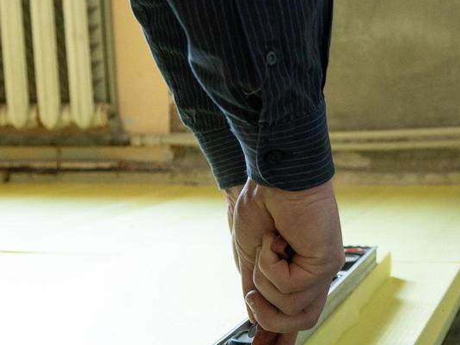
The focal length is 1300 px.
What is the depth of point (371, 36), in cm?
334.8
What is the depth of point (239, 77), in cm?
106.6
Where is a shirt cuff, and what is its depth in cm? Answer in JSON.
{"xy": [288, 152], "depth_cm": 110.1}
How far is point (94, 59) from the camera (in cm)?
347.3
